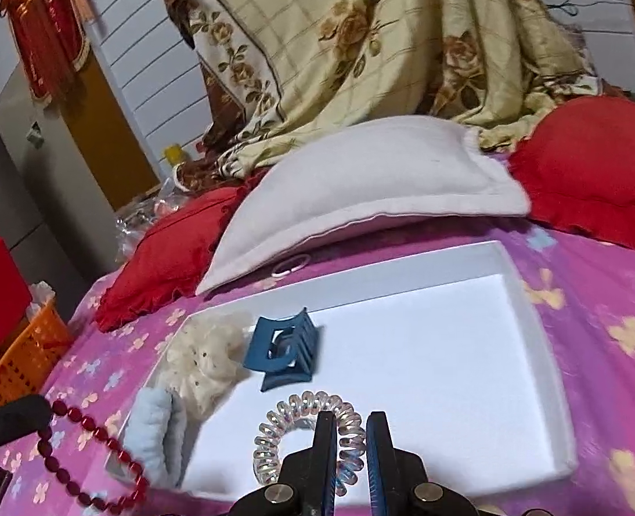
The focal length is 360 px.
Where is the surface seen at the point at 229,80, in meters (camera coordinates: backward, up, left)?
(-0.939, 0.530, 0.258)

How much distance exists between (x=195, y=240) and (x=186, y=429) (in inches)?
13.42

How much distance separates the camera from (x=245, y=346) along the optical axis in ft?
1.004

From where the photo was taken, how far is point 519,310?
0.230m

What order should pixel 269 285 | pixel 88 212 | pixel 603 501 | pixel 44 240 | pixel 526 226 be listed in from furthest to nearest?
pixel 88 212, pixel 44 240, pixel 269 285, pixel 526 226, pixel 603 501

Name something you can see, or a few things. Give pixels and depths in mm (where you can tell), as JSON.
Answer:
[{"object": "white tray", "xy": [456, 365], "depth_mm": 225}, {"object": "clear coil band", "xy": [277, 432]}]

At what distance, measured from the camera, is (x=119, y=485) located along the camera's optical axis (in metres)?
0.246

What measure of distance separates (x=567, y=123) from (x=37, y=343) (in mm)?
930

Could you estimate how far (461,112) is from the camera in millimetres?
827

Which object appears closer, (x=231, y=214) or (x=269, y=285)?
(x=269, y=285)

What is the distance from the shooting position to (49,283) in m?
1.207

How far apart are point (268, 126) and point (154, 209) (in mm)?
434

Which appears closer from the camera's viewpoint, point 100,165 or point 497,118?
point 497,118

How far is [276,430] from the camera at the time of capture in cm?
13.6

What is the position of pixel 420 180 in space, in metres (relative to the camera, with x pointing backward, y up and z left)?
(-0.364, 0.085, -0.106)

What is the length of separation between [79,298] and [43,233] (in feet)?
1.129

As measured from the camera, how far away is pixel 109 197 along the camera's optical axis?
1.414m

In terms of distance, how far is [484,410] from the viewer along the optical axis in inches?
7.29
